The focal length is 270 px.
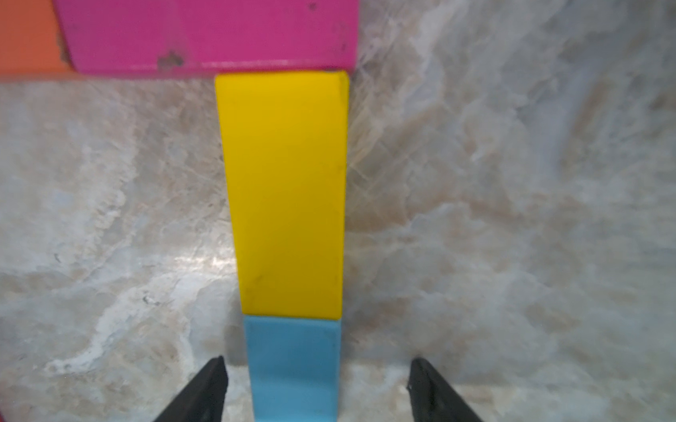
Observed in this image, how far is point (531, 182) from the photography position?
7.8 cm

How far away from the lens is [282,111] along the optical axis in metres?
0.06

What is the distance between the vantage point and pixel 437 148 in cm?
7.5

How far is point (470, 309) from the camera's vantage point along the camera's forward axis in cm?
9.0

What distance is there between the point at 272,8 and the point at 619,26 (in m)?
0.08

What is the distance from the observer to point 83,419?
112 millimetres

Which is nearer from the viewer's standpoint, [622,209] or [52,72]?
[52,72]

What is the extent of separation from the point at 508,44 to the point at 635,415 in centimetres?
13.1

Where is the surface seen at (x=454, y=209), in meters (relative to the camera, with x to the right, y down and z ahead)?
(0.034, 0.000, 0.080)

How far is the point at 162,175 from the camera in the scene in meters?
0.08

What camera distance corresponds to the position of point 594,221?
8.0 centimetres

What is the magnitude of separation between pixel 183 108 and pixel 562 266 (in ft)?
0.39

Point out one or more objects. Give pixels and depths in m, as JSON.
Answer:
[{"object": "blue block", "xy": [293, 392], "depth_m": 0.084}, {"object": "magenta block", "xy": [205, 23], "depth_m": 0.055}, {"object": "yellow block", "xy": [287, 188], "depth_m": 0.065}]

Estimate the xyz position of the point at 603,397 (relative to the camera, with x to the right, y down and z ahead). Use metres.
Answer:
(0.095, 0.063, 0.100)

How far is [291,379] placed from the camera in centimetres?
8.3

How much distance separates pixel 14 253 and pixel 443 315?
15.1 cm

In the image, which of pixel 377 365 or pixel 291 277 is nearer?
pixel 291 277
